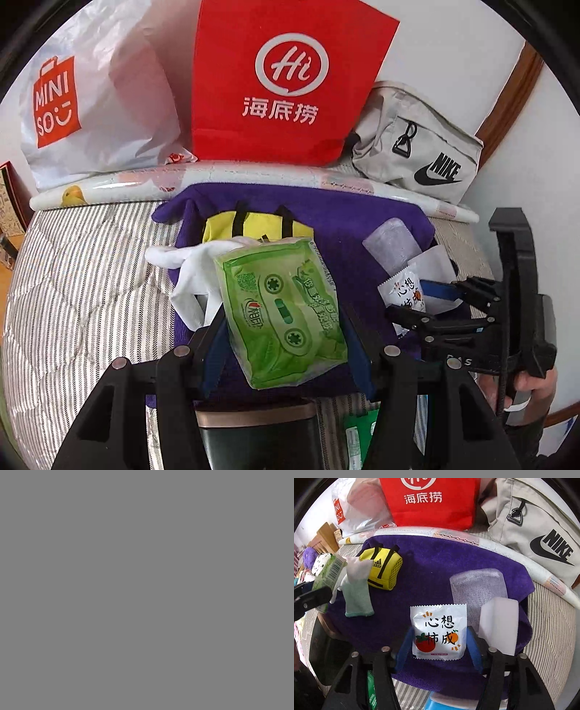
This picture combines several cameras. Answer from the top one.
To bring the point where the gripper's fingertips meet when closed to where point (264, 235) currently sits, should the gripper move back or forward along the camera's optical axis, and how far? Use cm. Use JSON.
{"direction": "forward", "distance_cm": 8.1}

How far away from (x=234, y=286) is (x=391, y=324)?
0.632ft

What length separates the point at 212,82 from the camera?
19.2 centimetres

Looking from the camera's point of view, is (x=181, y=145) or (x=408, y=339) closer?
(x=408, y=339)

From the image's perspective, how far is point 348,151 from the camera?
0.374 m

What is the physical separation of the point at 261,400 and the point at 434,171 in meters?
0.413

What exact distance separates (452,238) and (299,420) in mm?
441

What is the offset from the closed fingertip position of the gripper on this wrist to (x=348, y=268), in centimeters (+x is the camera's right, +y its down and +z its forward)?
(7.0, -1.4, 11.5)

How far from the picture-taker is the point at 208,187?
21.5 cm

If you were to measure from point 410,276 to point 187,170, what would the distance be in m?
0.275

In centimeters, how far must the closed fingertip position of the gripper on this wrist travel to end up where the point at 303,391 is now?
6.8

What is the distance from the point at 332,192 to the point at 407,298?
0.502ft

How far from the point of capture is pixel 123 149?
0.184 meters

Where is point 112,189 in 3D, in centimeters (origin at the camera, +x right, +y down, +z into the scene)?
(-20.2, -7.2, 19.4)

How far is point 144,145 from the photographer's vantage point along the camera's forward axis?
0.201 m

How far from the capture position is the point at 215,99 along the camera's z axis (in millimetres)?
213

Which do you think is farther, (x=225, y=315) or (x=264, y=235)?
(x=264, y=235)

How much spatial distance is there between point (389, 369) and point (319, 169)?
27.6cm

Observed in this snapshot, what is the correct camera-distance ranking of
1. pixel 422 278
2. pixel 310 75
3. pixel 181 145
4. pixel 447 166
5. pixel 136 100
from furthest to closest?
pixel 447 166
pixel 181 145
pixel 422 278
pixel 310 75
pixel 136 100

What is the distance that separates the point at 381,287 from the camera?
21.1 centimetres

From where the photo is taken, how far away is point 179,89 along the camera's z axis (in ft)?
0.691

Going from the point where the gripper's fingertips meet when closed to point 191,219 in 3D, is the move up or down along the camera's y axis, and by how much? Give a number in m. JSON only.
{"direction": "up", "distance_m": 0.064}

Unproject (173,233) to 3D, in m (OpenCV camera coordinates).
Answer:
(-0.123, -0.020, 0.219)

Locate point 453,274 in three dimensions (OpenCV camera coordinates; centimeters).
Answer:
(20.3, 2.8, 21.4)

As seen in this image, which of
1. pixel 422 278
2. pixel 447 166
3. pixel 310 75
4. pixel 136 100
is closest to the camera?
pixel 136 100

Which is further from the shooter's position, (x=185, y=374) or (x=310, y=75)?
(x=310, y=75)

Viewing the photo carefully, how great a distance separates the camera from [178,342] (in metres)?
0.135
